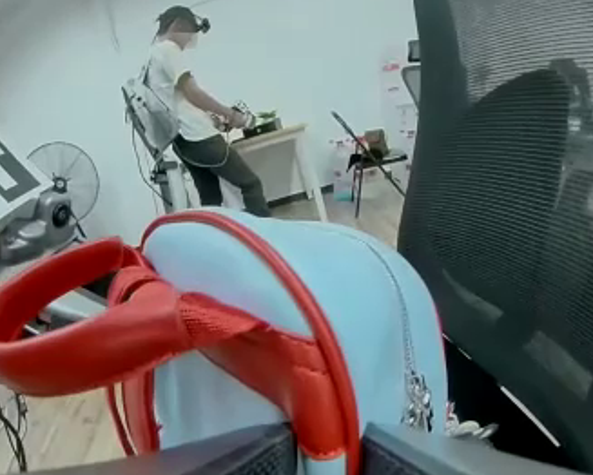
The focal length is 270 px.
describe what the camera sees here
A light blue bag with red trim and a red handle is right in front of the gripper, with a black mesh chair back on the right and a person in a headset standing by a table and a fan in the background.
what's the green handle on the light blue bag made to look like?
The handle is red, not green, and looks like leather.
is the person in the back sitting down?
No, they're standing.
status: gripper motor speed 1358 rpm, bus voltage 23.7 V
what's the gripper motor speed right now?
1358 rpm
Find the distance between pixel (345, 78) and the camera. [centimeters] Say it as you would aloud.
two hundred forty-six centimetres
